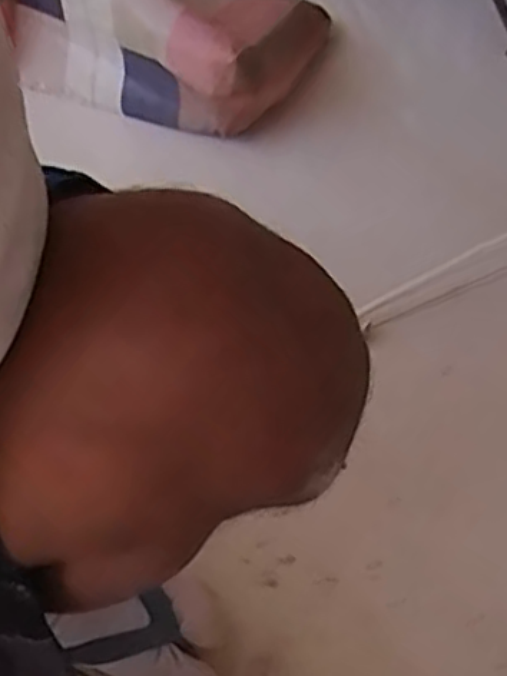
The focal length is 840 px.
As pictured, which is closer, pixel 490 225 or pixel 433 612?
pixel 433 612

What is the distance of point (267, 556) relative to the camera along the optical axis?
666mm

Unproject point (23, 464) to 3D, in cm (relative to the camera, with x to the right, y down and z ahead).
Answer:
(-7.6, 4.2, 27.7)

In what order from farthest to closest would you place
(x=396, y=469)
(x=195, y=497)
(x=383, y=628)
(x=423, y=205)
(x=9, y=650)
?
(x=423, y=205), (x=396, y=469), (x=383, y=628), (x=9, y=650), (x=195, y=497)

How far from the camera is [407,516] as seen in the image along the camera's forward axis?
2.213 ft

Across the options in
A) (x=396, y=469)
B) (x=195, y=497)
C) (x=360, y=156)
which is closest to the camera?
(x=195, y=497)

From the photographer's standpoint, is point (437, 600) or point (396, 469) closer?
point (437, 600)

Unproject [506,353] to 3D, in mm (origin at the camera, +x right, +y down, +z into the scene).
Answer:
(248, 16, 817)

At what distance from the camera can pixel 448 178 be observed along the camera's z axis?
3.270 ft

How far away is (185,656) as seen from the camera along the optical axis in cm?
58.4

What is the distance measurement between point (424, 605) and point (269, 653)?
12.4 centimetres

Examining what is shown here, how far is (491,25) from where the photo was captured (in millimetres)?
1196

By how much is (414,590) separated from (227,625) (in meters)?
0.15

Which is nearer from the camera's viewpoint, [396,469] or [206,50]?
[396,469]

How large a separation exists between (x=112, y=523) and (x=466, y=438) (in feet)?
1.67

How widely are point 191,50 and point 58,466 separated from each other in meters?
0.74

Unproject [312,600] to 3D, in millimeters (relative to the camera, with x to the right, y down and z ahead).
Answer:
(46, 204, 641)

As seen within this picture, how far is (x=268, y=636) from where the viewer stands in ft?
2.05

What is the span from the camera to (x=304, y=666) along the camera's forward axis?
1.995 feet

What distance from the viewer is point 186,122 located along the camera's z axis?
998mm

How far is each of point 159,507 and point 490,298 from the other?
63.9cm

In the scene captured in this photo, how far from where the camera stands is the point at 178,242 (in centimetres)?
27.3
